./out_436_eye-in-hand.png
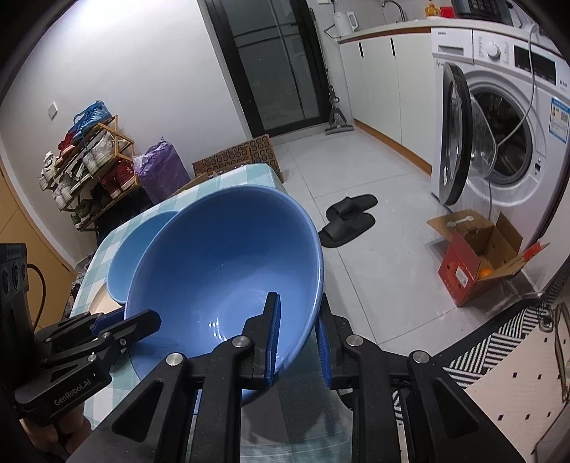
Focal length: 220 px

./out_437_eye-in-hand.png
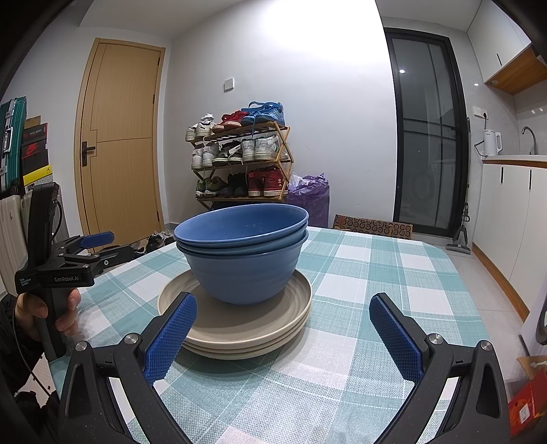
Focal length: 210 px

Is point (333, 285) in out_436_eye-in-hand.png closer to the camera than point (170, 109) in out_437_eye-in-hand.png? yep
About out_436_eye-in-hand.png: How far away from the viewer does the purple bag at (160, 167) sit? 35.0in
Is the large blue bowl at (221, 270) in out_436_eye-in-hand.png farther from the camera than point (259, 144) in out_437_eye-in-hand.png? nope
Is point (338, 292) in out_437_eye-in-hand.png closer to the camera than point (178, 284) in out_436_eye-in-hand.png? nope
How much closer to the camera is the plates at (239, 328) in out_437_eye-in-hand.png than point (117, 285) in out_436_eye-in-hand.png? 1.3in
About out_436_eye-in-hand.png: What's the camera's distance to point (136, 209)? 42.5in
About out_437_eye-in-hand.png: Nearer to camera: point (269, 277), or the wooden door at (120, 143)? point (269, 277)
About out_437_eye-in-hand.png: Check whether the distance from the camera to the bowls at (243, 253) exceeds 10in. nope
